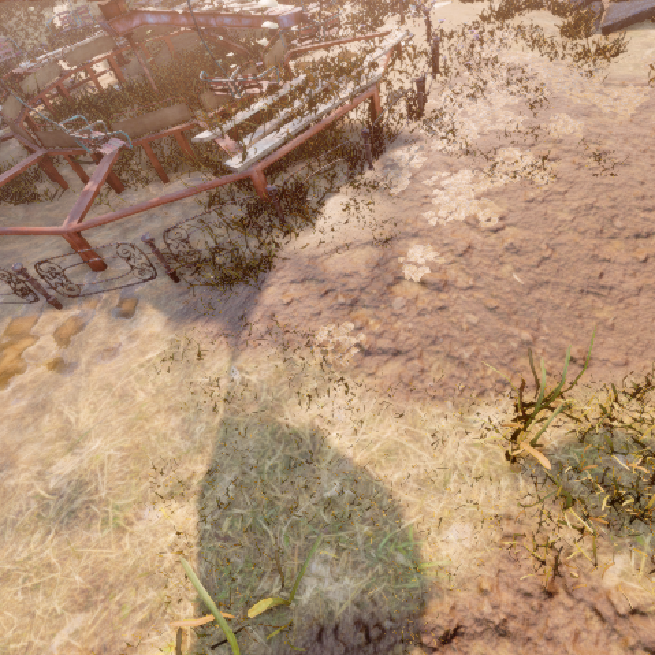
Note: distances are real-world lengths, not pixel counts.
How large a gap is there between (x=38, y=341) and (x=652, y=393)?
8.58 metres

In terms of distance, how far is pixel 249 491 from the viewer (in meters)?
4.73

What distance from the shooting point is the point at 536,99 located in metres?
8.32

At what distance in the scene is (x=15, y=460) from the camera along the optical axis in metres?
5.77

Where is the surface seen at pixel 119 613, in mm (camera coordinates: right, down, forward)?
(-1917, 2679, 4326)

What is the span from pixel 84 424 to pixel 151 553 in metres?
2.12

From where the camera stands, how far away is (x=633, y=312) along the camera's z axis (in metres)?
5.25

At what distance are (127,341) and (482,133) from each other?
7.08m

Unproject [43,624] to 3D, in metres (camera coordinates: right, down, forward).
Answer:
(-2.66, 2.81, 4.45)

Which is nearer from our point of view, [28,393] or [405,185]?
[28,393]

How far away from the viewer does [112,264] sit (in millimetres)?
8231

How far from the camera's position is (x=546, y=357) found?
16.8 feet

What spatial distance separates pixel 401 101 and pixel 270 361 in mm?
6824

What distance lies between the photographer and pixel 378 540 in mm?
4130

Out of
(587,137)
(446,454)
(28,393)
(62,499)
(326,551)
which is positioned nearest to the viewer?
(326,551)

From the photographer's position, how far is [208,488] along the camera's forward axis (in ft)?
15.9

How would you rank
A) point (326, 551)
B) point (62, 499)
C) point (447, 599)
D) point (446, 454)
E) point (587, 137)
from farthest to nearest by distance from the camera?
point (587, 137) > point (62, 499) > point (446, 454) > point (326, 551) > point (447, 599)

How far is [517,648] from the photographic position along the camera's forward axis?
11.1ft

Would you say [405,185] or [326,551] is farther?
[405,185]

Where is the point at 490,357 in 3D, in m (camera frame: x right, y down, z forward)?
(2.01, 0.37, 5.17)

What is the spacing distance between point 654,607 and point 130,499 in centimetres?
516

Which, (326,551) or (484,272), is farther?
(484,272)

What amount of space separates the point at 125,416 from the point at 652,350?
6.52 meters
